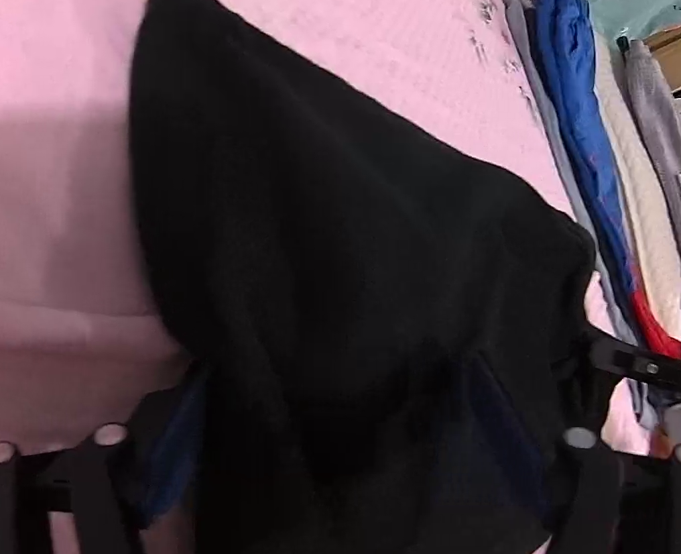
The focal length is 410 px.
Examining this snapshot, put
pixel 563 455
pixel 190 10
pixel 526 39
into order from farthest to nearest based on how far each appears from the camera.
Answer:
pixel 526 39 → pixel 190 10 → pixel 563 455

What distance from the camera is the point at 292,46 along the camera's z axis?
0.562 feet

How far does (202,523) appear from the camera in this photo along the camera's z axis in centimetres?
10.2

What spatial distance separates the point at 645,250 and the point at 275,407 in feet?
2.287

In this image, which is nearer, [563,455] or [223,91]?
[563,455]

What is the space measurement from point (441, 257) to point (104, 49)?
146 millimetres

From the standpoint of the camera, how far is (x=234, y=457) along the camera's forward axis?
0.346 ft

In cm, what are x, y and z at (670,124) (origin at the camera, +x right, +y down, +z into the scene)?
(60.9, -26.7, 53.7)

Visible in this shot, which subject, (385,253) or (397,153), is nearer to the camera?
(385,253)

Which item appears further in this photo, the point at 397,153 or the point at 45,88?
the point at 397,153

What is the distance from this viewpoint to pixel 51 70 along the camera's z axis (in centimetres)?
9.8

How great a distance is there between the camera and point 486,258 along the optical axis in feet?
0.567

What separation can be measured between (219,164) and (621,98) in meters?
0.752

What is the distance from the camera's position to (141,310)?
109 millimetres

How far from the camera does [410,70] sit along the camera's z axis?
237mm

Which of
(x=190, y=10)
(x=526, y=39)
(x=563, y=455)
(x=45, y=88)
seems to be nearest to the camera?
(x=563, y=455)

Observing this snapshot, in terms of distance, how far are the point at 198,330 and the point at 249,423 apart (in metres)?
0.029

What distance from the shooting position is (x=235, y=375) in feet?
0.349

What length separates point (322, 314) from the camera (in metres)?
0.120

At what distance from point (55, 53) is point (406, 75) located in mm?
198

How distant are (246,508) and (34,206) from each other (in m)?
0.105

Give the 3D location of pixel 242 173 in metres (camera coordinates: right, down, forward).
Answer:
(-0.029, -0.030, 0.117)

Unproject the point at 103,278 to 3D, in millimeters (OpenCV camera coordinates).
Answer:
(-67, 1, 104)
